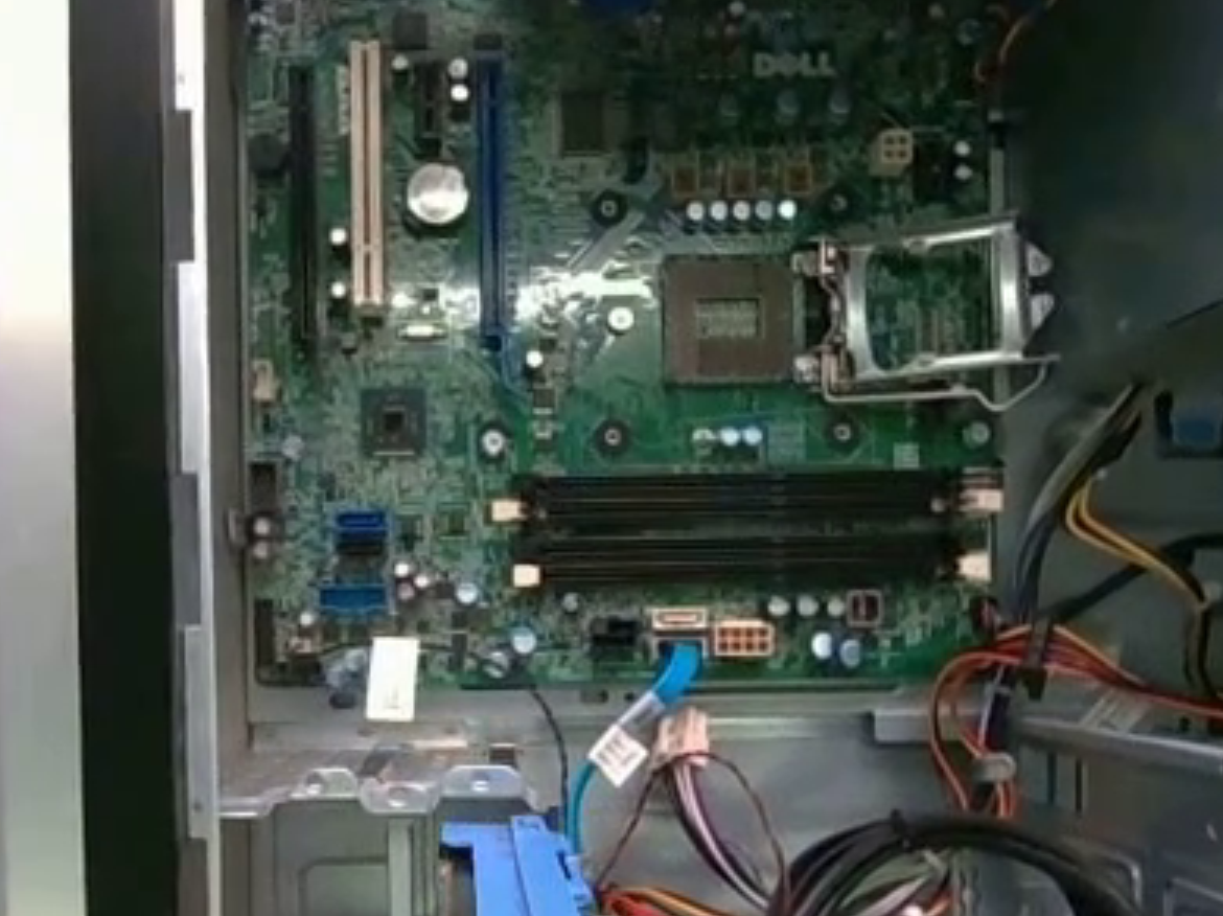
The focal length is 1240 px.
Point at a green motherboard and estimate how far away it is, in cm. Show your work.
Location: (550, 450)
Endpoints: (620, 14), (620, 676)
Size in pixels = 676 - 14 = 662 px
True size ≈ 21.7 cm
Depth = focal length × true size / size in pixels = 1240 × 21.7 / 662 = 40.6 cm
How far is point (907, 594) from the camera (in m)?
0.402
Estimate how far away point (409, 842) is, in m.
0.270
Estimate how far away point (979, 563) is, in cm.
38.1
